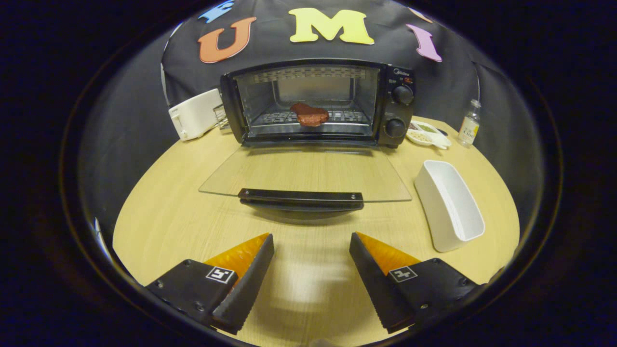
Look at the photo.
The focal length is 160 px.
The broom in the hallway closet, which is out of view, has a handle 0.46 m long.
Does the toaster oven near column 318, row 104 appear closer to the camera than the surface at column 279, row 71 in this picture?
no
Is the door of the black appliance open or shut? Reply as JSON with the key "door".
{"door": "open"}
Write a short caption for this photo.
Gripper facing a kitchen appliance on a wooden table
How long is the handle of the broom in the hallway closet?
The broom's handle is 0.46 m long.
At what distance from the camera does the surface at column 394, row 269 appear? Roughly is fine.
~7 cm
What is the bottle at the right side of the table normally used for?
It is normally used for holding a liquid or other contents.
